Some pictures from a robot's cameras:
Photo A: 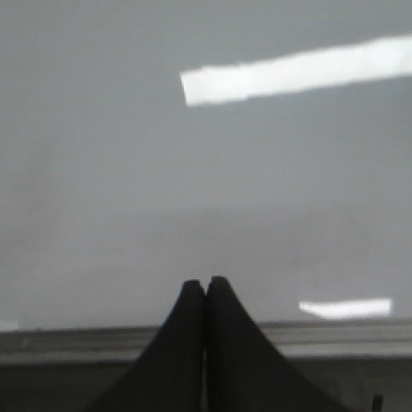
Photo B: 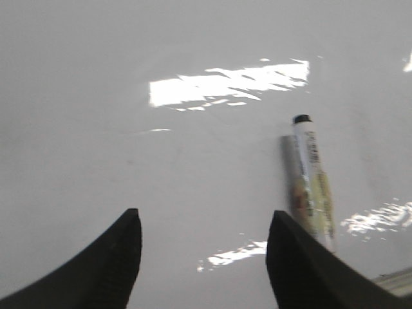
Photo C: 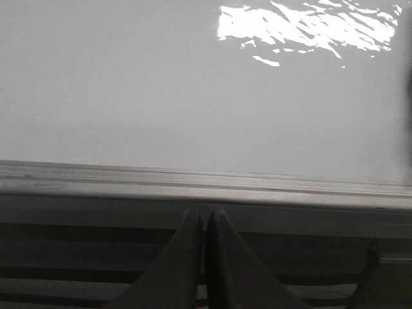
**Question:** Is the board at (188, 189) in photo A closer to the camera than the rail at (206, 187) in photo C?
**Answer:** no

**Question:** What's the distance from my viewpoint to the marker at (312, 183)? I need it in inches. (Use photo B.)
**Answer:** 10.1

